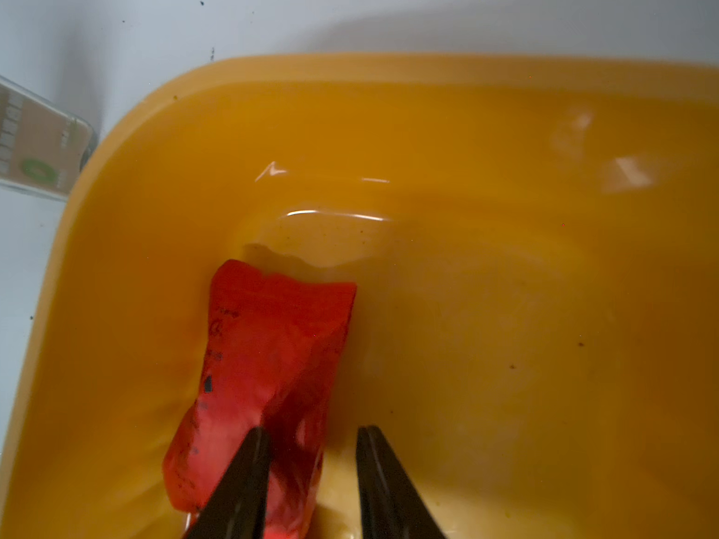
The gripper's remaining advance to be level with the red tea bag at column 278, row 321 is 0.018 m.
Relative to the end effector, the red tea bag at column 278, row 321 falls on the left.
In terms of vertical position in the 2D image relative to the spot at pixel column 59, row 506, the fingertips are further up.
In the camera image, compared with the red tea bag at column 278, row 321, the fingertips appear lower.
